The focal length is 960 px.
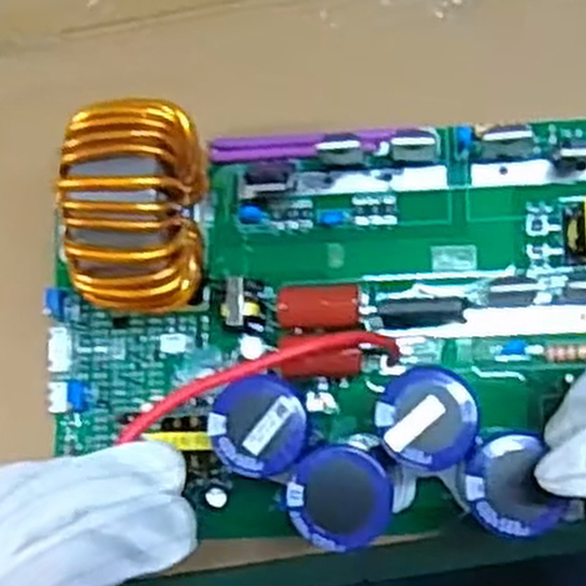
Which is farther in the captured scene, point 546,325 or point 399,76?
point 399,76

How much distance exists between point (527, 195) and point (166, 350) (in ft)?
0.439

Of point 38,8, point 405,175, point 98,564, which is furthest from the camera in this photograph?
point 38,8

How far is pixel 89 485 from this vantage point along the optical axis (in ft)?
0.875

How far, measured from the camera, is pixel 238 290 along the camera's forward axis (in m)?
0.316

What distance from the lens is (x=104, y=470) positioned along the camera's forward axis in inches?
10.69

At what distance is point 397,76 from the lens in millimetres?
352

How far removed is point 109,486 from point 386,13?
196 millimetres

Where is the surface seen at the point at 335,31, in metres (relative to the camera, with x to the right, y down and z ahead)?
(0.016, -0.095, 0.353)

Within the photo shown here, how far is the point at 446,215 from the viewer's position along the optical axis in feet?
1.078

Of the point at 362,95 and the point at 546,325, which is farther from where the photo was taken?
the point at 362,95

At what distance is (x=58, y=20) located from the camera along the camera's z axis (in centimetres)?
36.5

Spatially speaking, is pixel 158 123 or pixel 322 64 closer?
pixel 158 123

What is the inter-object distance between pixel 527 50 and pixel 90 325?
18.5cm

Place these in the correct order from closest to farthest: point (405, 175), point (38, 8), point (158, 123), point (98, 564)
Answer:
1. point (98, 564)
2. point (158, 123)
3. point (405, 175)
4. point (38, 8)

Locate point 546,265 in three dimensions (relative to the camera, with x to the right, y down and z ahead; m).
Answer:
(0.085, -0.009, 0.320)

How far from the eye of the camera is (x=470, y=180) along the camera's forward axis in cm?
32.9

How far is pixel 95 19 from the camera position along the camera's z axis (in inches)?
14.27

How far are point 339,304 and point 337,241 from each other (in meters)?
0.030

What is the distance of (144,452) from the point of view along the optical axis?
0.275m

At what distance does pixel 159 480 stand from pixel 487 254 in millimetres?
134

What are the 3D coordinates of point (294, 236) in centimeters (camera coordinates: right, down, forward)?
(0.1, -1.9, 33.5)

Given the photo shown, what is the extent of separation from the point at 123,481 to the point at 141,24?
7.01 inches
